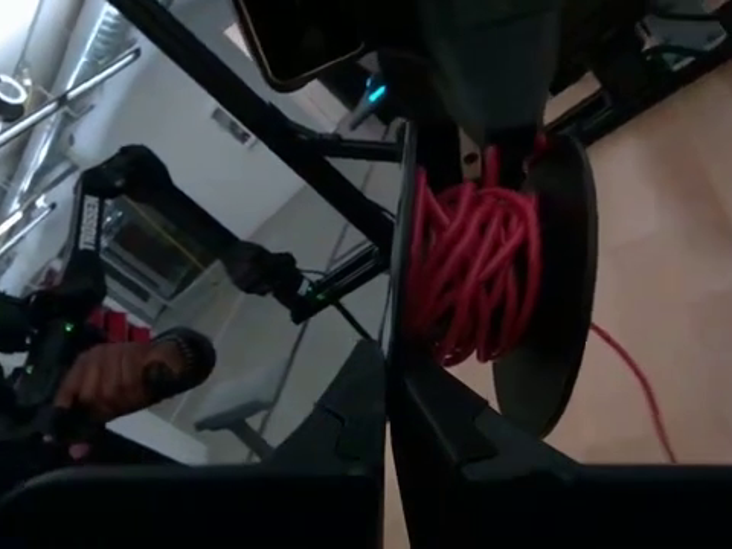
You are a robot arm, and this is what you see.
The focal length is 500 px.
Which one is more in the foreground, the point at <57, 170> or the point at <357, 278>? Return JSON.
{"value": "point at <357, 278>"}
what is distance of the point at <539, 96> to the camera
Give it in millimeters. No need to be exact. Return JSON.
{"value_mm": 125}
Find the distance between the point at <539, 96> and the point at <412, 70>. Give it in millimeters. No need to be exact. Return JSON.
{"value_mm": 59}
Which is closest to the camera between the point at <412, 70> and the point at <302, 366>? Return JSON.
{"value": "point at <412, 70>"}
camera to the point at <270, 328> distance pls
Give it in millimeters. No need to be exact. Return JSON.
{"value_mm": 3577}
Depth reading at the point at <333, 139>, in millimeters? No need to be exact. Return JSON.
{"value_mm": 659}
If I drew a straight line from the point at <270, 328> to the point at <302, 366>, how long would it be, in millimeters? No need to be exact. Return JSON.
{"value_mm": 869}
